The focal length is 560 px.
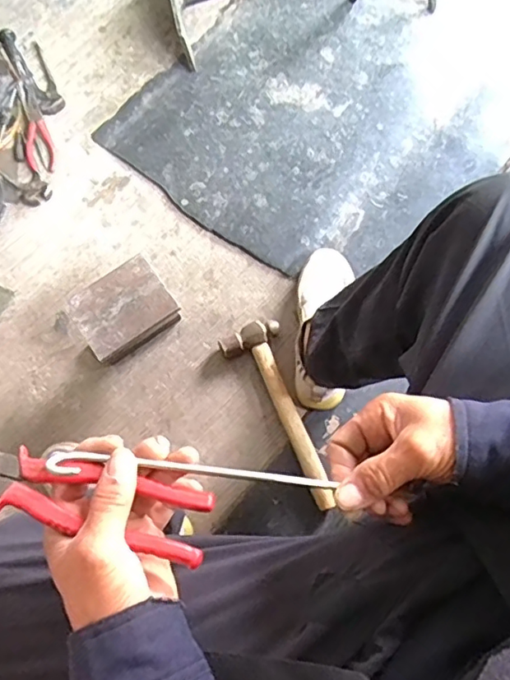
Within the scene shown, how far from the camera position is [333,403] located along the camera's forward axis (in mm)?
886

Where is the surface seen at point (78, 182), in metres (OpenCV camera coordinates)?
(-0.303, -0.270, 0.957)

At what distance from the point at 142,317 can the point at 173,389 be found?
0.498 feet

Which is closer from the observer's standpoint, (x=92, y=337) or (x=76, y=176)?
(x=92, y=337)

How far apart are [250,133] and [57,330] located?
0.47 metres

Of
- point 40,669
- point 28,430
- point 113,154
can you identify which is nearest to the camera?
point 40,669

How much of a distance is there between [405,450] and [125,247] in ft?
2.32

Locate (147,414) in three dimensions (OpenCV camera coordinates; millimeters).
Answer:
(-172, 120, 893)

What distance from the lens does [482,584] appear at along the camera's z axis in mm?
350

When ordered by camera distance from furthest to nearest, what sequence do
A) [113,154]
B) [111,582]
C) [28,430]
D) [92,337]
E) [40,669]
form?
[113,154], [28,430], [92,337], [40,669], [111,582]

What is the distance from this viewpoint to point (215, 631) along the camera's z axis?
374mm

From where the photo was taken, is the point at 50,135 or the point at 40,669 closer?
the point at 40,669

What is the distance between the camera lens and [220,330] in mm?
931

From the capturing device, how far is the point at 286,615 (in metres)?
0.38

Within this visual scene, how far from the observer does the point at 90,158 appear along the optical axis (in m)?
0.96

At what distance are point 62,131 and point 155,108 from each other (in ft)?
0.55

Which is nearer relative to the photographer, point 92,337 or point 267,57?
point 92,337

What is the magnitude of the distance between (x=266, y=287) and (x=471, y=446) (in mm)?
632

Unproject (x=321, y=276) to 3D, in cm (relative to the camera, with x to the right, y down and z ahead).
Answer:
(10.5, -10.1, 89.0)

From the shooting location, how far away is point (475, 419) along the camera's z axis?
34.8 centimetres

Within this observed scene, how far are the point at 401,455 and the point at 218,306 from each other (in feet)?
2.04

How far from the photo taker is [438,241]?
0.53 meters

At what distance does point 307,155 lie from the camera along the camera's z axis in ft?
3.17
